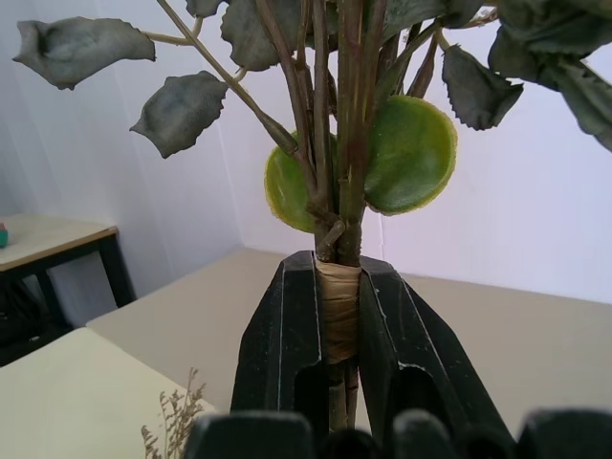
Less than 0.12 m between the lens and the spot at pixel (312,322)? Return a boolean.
true

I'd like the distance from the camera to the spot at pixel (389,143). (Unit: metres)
Close to 0.085 m.

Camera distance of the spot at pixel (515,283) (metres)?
That's 0.545 m.

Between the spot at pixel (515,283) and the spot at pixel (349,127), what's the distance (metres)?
approx 0.562 m

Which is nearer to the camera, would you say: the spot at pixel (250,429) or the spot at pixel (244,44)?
It's the spot at pixel (250,429).

